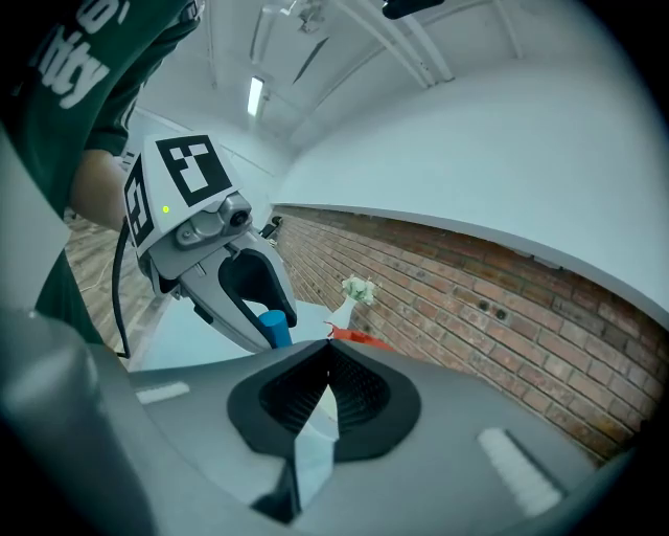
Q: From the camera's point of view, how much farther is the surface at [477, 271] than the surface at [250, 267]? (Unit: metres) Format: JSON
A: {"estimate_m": 0.325}
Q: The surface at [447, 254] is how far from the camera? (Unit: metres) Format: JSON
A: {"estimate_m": 0.595}
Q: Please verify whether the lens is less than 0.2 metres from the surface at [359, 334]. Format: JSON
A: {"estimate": false}
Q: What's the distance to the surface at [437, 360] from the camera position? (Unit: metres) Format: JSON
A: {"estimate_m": 0.485}
